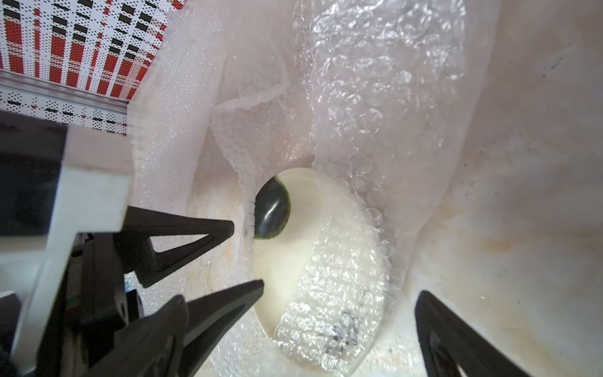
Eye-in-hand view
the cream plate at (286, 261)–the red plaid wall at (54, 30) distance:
75.0 centimetres.
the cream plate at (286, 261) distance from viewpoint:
22.6 centimetres.
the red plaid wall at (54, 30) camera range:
50.8 centimetres.
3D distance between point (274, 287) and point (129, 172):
18.3 centimetres.
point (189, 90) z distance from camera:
39.7 centimetres.
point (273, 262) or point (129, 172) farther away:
Point (273, 262).
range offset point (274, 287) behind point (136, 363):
16.6 centimetres.
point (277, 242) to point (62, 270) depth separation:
14.5 centimetres.
